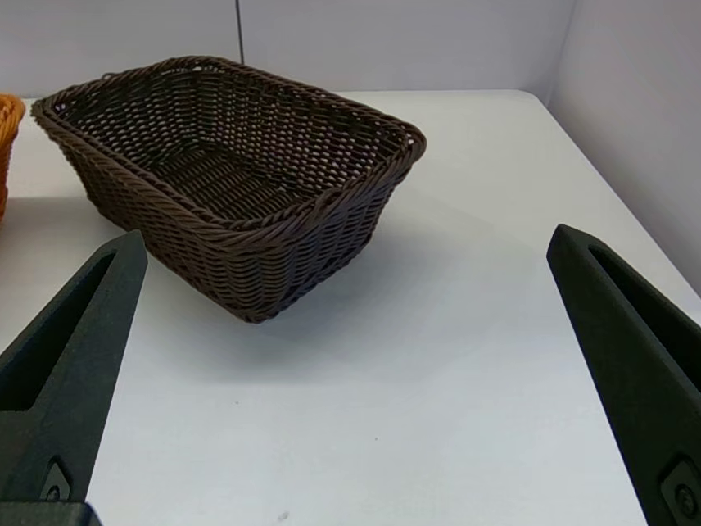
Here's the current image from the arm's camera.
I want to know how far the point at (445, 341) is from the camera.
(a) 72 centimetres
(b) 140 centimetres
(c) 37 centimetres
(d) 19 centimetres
(c)
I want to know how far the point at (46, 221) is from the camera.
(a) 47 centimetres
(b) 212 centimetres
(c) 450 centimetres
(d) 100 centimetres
(a)
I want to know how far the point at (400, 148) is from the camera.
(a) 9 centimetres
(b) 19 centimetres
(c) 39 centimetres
(c)
